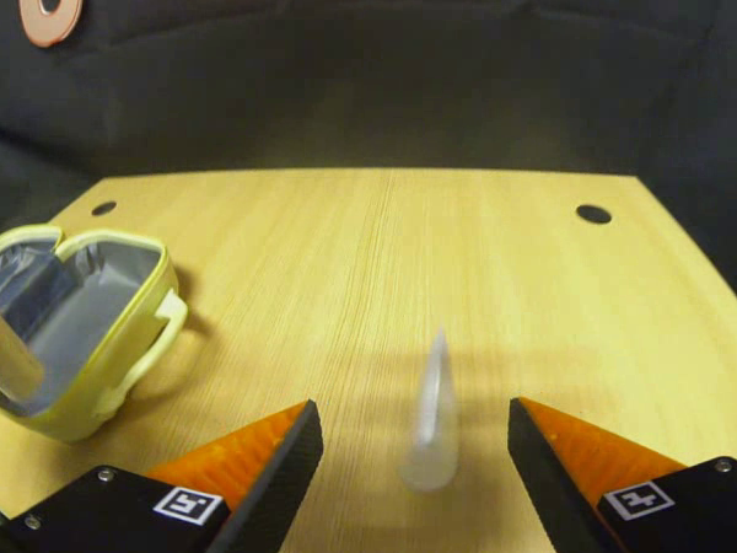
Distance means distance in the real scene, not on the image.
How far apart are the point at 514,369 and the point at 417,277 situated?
0.165m

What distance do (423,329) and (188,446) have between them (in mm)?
258

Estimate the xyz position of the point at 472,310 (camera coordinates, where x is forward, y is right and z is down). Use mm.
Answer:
(395, 106, 41)

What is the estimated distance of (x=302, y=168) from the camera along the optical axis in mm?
664

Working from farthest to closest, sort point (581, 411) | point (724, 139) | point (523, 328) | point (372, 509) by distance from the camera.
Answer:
point (724, 139)
point (523, 328)
point (581, 411)
point (372, 509)

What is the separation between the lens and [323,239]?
0.515 meters

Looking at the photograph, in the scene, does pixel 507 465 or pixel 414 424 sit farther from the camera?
pixel 414 424

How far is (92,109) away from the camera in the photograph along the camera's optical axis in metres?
0.556

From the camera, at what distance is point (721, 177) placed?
45.3cm

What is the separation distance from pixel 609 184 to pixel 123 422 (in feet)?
2.555

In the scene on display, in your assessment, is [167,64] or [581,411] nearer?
[581,411]

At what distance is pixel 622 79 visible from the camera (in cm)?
42.4

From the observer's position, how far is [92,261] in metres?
0.456

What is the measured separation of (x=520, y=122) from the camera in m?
0.528

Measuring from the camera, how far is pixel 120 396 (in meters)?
0.291

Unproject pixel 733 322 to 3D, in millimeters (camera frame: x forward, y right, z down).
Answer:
(306, 416, 77)

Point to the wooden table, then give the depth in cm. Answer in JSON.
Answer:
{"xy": [377, 263], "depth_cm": 46.9}

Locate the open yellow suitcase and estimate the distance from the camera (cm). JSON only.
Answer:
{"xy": [107, 361], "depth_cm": 29.8}

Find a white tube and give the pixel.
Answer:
(437, 400)

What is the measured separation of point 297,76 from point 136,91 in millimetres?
307
